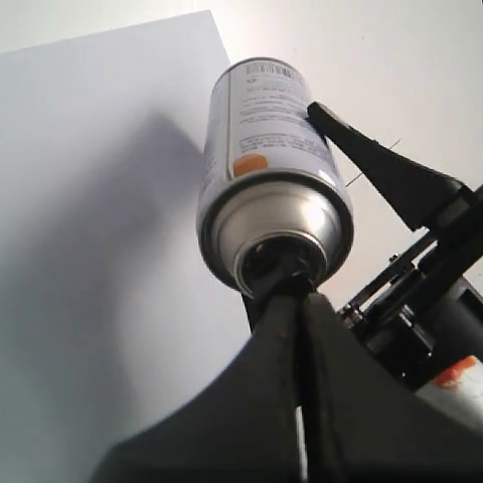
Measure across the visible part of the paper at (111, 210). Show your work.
Physical span ≈ 21.1 cm
Opposite edges: (111, 31), (111, 442)
Span in pixels = 442 − 31 = 411 px
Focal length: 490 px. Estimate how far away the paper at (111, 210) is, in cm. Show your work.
Depth = focal length × physical span / span in pixels = 490 × 21.1 / 411 = 25.2 cm
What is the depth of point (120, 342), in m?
0.26
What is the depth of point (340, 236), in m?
0.15
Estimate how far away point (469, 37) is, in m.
0.61
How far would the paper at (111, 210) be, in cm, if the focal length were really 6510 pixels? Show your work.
Depth = focal length × physical span / span in pixels = 6510 × 21.1 / 411 = 334.2 cm
